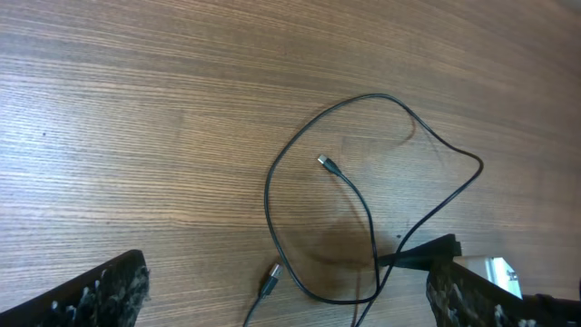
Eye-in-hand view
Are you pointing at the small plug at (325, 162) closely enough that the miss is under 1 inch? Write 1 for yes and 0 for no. 0
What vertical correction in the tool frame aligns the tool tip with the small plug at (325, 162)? You'd move 62 millimeters down.
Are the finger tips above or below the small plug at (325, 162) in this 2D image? The finger tips appear below the small plug at (325, 162) in the 2D image.
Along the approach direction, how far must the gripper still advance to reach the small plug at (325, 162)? Something like 209 millimeters.
